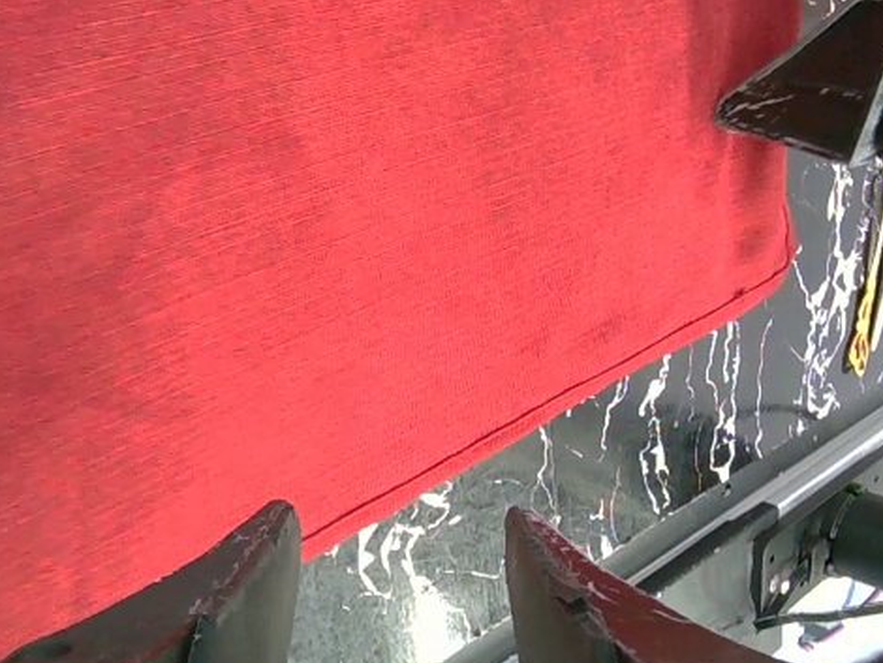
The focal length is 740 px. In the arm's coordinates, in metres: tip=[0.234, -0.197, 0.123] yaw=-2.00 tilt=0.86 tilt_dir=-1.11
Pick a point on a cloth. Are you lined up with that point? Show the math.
Cloth: pixel (185, 248)
Going straight down, the gripper lands at: (208, 419)
Offset right in the picture ~ -0.005 m
Offset up in the picture ~ 0.054 m
Picture right, in the arm's axes = (cos(yaw), sin(yaw)) = (cos(-2.00), sin(-2.00)) = (-0.416, -0.909)
Picture up, in the arm's axes = (-sin(yaw), cos(yaw)) = (0.909, -0.416)
Move = offset right * picture right + offset up * picture up = -0.005 * (-0.416, -0.909) + 0.054 * (0.909, -0.416) = (0.051, -0.018) m
Target = tip + move = (0.234, -0.197) + (0.051, -0.018) = (0.285, -0.215) m
Distance to move = sqrt(0.051**2 + (-0.018)**2) = 0.054 m
Lined up (within 0.02 m)? 0.054 >= 0.02, so no
